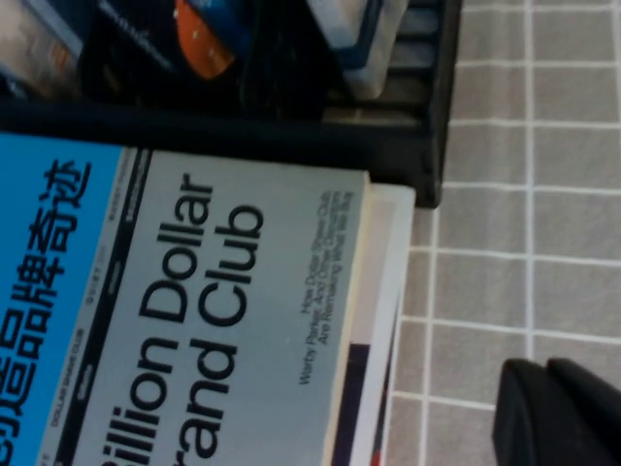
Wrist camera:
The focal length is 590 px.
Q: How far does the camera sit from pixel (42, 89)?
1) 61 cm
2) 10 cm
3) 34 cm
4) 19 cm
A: 3
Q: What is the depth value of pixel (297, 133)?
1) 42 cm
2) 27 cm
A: 2
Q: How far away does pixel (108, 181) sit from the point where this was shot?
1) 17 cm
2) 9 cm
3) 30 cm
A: 3
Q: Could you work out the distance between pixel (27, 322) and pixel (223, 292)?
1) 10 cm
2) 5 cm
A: 1
